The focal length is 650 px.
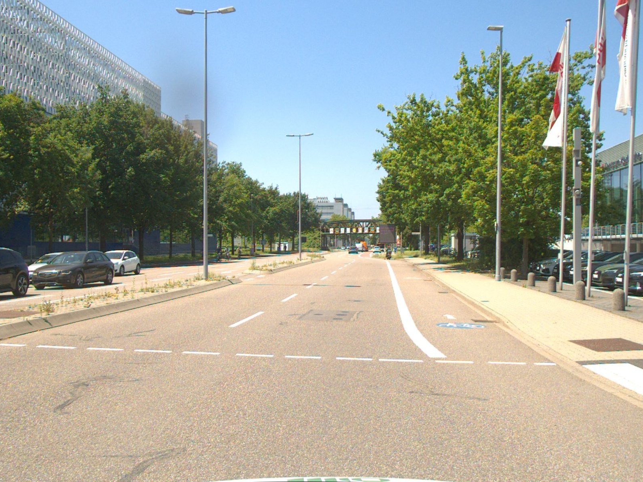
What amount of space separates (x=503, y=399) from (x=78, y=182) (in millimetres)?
42245

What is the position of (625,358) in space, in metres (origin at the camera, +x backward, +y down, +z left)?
(-9.05, 1.53, -4.18)

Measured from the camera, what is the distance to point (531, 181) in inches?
1099

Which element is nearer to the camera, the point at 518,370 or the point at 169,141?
the point at 518,370

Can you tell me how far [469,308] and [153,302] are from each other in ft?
27.0

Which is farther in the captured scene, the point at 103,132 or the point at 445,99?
the point at 103,132

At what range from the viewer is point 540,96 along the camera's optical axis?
115ft

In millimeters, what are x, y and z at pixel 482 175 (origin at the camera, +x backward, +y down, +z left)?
(-29010, -2771, -7144)

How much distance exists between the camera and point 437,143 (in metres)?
41.3

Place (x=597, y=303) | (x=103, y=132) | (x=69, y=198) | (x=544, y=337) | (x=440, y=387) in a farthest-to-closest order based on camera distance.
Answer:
(x=103, y=132) → (x=69, y=198) → (x=597, y=303) → (x=544, y=337) → (x=440, y=387)

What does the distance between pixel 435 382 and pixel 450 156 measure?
32.4 m

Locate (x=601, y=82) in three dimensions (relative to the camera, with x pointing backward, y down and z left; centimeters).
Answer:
(-1916, -440, -817)

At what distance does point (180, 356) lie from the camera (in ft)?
29.2

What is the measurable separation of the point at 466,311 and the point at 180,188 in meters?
57.9

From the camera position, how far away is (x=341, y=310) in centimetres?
1629

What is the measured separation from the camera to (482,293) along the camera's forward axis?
20.7 m

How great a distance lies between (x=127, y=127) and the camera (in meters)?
63.2

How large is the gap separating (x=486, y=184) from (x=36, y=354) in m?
23.3

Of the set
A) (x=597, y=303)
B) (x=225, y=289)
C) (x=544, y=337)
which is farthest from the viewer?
(x=225, y=289)

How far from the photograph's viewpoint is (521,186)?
28868 millimetres

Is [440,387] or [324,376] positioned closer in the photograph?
[440,387]

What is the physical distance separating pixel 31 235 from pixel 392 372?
60943 mm

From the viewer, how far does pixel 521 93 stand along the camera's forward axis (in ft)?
118
